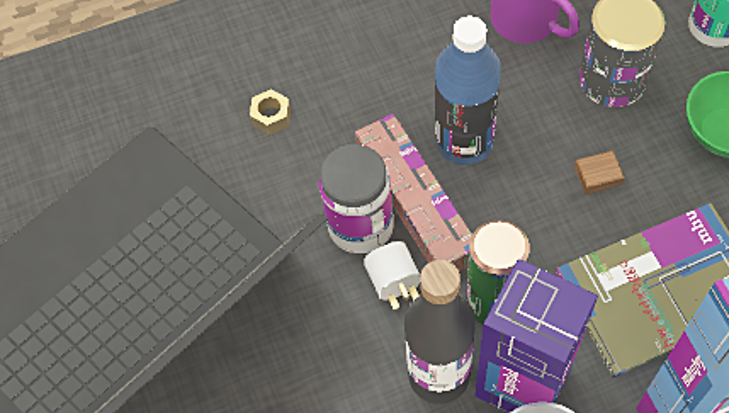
the can located at (621,48) camera range:
1006 millimetres
pixel (170,214) depth value:
1056 millimetres
straight-line distance pixel (495,102) to the can located at (621,48):
139 millimetres
range pixel (170,214) to pixel (548,303):
437 millimetres
estimated depth of pixel (648,315):
973 millimetres
depth reading for pixel (573,19):
1085 millimetres
pixel (689,272) depth from viewpoint:
991 millimetres
